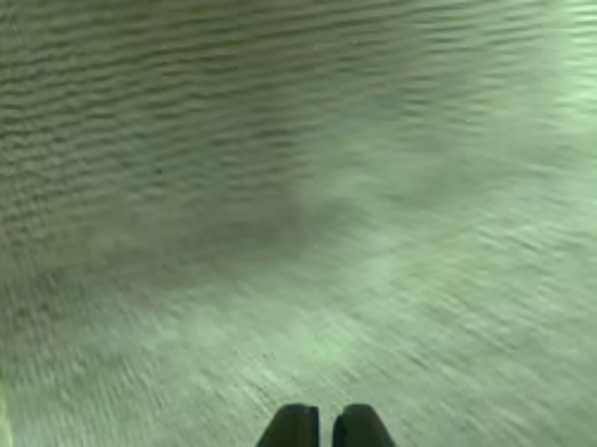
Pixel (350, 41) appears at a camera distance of 125 mm.
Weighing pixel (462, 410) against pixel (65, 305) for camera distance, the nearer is pixel (65, 305).
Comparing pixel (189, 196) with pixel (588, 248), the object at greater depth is pixel (588, 248).
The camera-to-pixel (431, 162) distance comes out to 133 mm.
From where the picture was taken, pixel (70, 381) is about 120 mm away.
